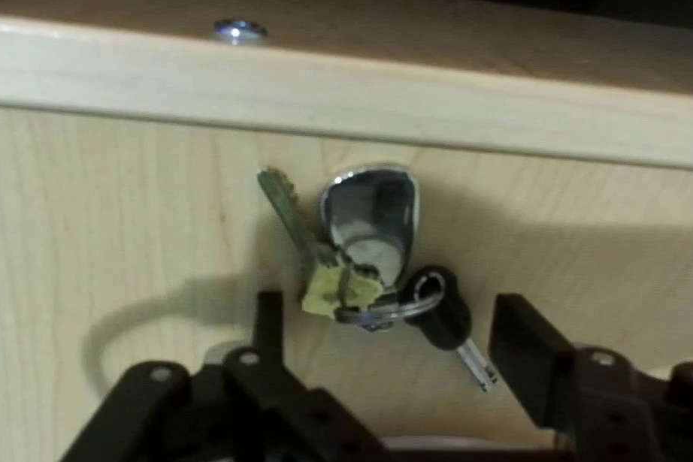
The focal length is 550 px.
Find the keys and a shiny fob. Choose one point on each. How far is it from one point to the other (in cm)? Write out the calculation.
Keys: pixel (368, 282), depth ≈ 15.5 cm
Shiny fob: pixel (372, 212), depth ≈ 14.7 cm
Difference across the image ≈ 1.9 cm
Depth difference = 15.5 - 14.7 = 0.8 cm
Distance = √(difference across the image² + depth difference²) = √(1.9² + 0.8²) = 2.1 cm
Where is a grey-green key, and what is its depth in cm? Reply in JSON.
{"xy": [287, 204], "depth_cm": 14.2}
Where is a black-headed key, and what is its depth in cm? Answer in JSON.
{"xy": [447, 317], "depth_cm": 16.5}
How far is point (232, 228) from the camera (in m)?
0.147
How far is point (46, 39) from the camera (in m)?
0.118
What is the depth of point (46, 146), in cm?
13.1
